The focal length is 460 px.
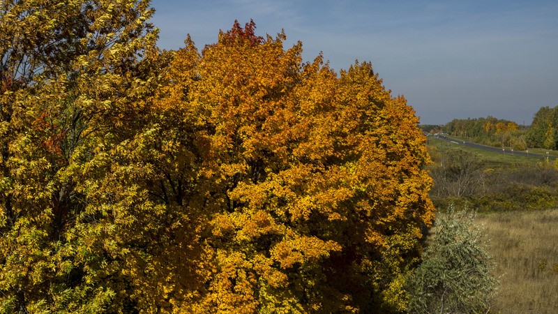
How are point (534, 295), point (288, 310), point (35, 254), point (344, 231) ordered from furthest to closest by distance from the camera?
point (534, 295) → point (344, 231) → point (288, 310) → point (35, 254)

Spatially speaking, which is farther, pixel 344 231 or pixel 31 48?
pixel 344 231

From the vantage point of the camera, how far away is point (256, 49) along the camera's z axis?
982 inches

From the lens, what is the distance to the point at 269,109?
68.9 feet

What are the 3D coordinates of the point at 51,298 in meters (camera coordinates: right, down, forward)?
(-7.18, 4.49, 14.52)

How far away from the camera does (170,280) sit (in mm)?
18594

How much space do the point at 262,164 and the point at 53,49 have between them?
35.0ft

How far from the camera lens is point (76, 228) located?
46.7 ft

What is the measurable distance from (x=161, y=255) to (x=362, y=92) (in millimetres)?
25382

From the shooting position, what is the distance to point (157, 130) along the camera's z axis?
17.3 metres

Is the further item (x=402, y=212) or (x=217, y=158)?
(x=402, y=212)

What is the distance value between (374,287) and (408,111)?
1895 centimetres

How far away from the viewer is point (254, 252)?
2023cm

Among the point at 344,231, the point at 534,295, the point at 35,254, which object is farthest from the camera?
the point at 534,295

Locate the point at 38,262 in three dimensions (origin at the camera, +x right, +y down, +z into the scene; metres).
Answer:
(-6.88, 3.01, 13.16)

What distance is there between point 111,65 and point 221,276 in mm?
9157

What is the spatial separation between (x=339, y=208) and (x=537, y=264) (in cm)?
3189

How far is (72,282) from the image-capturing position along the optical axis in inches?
748

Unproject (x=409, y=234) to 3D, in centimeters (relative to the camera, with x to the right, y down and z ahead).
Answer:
(1032, 617, 3647)

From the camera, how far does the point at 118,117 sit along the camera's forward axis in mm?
16438

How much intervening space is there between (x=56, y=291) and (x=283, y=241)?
349 inches

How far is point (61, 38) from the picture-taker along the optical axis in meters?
15.2

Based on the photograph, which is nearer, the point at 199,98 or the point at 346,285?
the point at 199,98
